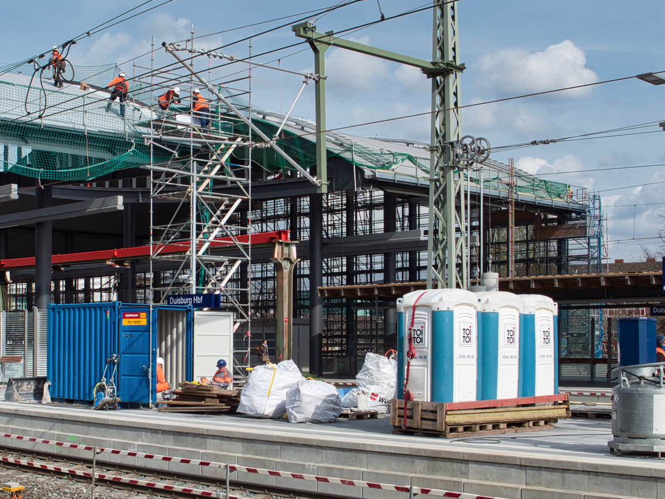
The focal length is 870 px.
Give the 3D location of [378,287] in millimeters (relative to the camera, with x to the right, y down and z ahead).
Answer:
(1787, 1506, 34436)

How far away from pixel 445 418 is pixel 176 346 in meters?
9.09

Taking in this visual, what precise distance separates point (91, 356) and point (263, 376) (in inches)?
183

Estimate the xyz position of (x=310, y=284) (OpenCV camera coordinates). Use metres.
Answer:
(-0.91, 1.40, 35.15)

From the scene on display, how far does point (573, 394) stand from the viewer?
81.2 feet

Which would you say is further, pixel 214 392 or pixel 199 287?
pixel 199 287

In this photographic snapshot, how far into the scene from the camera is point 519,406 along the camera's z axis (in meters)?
15.6

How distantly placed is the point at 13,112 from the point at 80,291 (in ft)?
103

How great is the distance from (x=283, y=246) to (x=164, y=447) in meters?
12.6

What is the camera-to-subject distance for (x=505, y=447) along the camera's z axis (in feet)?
42.3

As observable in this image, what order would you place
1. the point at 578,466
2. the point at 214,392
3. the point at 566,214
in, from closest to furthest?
the point at 578,466 < the point at 214,392 < the point at 566,214

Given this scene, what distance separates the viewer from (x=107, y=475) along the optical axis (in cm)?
1461

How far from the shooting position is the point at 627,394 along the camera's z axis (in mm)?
12216

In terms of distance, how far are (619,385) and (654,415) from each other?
2.98ft

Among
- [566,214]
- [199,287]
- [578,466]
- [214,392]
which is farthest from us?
[566,214]

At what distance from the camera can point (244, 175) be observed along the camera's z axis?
3991 cm

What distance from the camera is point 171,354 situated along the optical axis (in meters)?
21.3

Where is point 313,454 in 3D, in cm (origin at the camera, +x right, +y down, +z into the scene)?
(-29, 310, 1321)

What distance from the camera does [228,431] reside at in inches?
567

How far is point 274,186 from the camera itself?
3708 cm

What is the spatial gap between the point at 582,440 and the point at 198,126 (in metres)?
19.5

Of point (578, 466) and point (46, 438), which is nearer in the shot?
point (578, 466)

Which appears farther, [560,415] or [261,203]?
[261,203]
